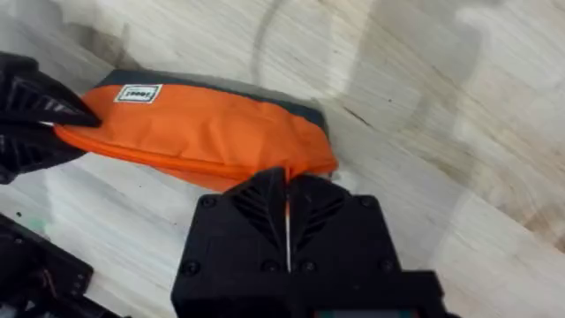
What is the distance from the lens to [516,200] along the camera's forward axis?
28.2 cm

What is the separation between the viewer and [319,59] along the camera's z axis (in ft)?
0.870

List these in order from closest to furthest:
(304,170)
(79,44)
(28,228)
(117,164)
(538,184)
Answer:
(304,170), (538,184), (79,44), (117,164), (28,228)

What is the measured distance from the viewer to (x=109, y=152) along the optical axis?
23.1cm

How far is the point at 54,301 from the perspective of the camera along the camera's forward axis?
1.477 feet

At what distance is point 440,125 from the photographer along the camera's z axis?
0.881 feet

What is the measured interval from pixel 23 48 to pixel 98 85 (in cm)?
9.5

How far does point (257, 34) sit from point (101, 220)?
1.000 feet

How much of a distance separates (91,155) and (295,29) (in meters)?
0.265

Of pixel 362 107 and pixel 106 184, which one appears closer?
pixel 362 107

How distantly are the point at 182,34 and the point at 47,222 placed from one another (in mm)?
328

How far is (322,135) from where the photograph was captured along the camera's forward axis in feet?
0.809

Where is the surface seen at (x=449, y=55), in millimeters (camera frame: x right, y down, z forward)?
(124, -75, 244)

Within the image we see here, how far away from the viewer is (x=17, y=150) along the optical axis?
0.757ft

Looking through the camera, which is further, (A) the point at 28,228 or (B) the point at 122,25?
(A) the point at 28,228

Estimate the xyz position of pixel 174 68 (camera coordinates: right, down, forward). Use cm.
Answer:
(-10.2, -7.8, 29.4)

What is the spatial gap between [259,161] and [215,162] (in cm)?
3.1

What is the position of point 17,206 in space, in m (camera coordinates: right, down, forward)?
(-0.351, 0.068, 0.420)

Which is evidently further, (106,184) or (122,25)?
(106,184)

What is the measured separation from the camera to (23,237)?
428 millimetres

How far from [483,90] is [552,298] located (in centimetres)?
23.0

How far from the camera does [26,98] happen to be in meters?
0.220

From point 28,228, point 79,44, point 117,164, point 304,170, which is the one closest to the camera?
point 304,170
